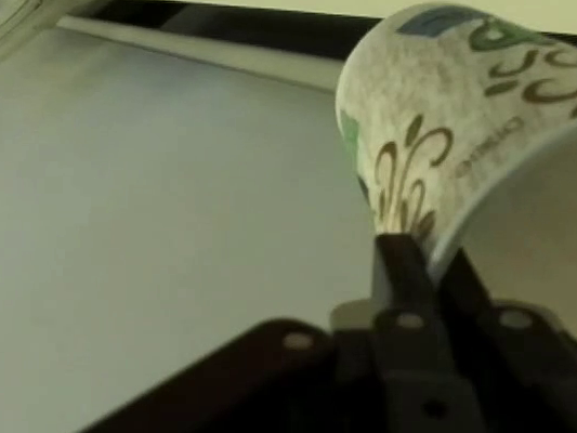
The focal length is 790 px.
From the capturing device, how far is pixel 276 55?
0.843 metres

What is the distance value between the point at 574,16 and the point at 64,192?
0.626 metres

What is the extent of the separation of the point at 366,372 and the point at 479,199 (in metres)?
0.043

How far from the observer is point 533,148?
14.5 cm

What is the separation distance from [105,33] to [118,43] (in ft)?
0.274

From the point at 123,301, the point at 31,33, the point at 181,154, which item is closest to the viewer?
the point at 123,301

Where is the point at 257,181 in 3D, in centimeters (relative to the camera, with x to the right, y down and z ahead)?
(-2.8, -3.1, 69.4)

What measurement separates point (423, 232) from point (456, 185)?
12 mm

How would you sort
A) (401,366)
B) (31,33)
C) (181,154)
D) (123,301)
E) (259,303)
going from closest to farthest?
(401,366), (259,303), (123,301), (181,154), (31,33)

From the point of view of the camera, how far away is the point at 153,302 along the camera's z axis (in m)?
0.622

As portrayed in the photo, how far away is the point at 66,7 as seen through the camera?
1.676 metres

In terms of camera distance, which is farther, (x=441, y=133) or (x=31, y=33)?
(x=31, y=33)

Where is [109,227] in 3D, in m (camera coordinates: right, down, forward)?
(-0.173, 0.011, 0.763)

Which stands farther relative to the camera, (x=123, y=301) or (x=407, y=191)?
(x=123, y=301)

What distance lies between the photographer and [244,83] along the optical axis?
2.912ft

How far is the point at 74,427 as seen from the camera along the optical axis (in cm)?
54.8

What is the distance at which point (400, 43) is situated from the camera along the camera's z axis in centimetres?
20.5

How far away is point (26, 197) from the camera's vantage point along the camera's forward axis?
935mm

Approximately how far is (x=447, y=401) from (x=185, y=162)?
0.713m

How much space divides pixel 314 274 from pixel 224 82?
435 mm

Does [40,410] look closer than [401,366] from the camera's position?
No

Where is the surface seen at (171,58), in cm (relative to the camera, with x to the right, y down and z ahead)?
(-16.2, -21.8, 108.9)

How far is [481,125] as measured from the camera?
0.525ft
